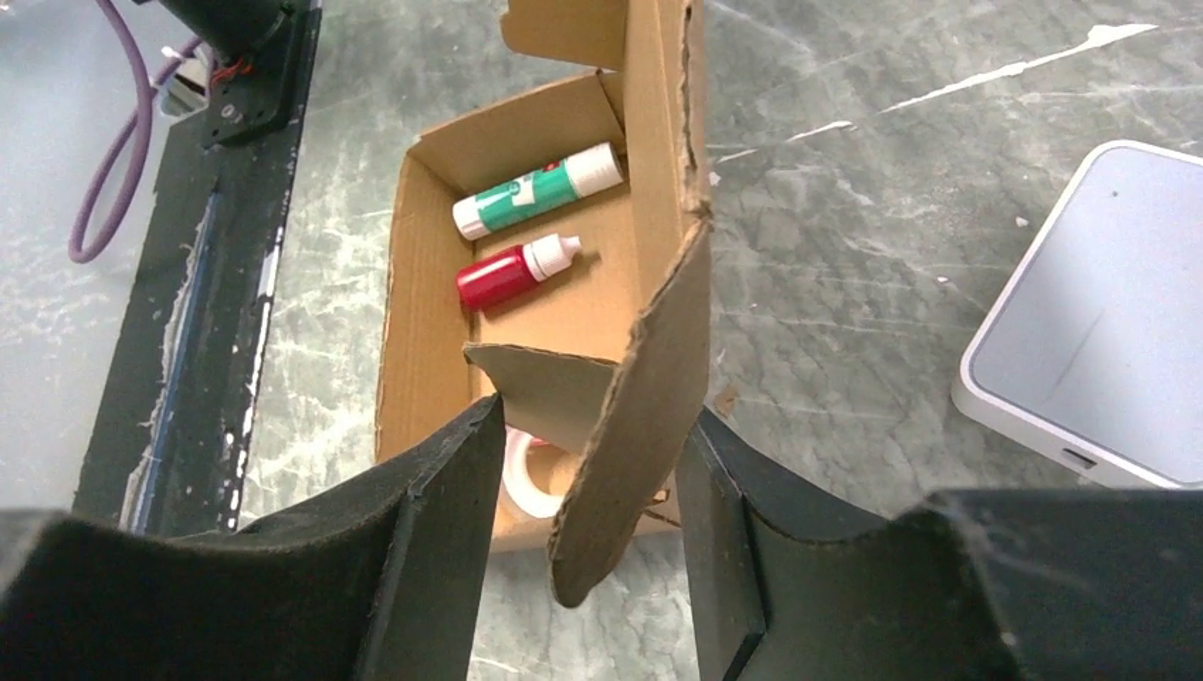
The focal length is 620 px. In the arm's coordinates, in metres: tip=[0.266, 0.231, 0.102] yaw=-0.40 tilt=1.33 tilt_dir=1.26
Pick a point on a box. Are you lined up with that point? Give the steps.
Box: pixel (599, 334)
Where the gripper would land if lowered vertically: (588, 414)
Gap right in the image: about -0.033 m
Gap up in the image: about 0.068 m
Image right, in the arm's axes = (cos(yaw), sin(yaw)) = (cos(-0.40), sin(-0.40)) = (0.921, -0.389)
Image up, in the arm's axes = (-sin(yaw), cos(yaw)) = (0.389, 0.921)
Move = gap right * image right + gap up * image up = -0.033 * (0.921, -0.389) + 0.068 * (0.389, 0.921) = (-0.004, 0.075) m
New position = tip + move = (0.266, 0.231) + (-0.004, 0.075) = (0.262, 0.306) m
Length of the move = sqrt((-0.004)^2 + 0.075^2) = 0.075 m
Lined up (within 0.02 m)? 0.075 >= 0.02, so no
